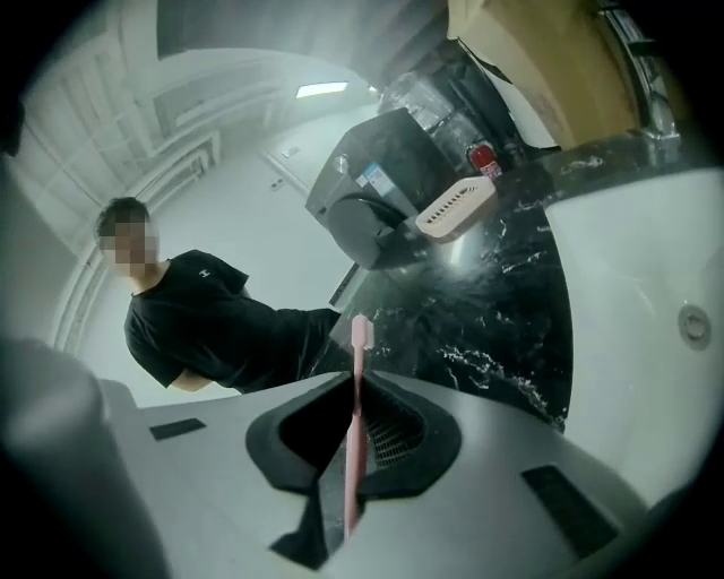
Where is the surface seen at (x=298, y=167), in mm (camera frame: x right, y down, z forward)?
(-812, -1553, 1947)

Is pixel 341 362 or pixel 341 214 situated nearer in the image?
pixel 341 362

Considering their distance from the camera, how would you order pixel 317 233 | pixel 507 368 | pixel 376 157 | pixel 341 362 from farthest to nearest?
pixel 317 233, pixel 376 157, pixel 341 362, pixel 507 368

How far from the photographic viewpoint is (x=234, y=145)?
4.934 feet

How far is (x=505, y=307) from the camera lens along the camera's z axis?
0.10m

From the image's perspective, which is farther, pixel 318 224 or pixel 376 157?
pixel 318 224

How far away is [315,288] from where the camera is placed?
6.198ft

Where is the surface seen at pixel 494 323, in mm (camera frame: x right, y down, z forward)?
(94, 28, 98)

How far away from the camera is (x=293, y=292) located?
1.76 meters

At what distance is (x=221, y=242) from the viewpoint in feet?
4.68

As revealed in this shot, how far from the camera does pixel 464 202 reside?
0.20 metres

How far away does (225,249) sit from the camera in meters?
1.45

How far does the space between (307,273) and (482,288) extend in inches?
73.82

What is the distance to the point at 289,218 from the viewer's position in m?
1.83

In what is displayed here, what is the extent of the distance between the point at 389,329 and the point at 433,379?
3.05 inches

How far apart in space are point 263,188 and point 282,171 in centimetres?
37.0

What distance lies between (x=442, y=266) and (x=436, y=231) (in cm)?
6.9
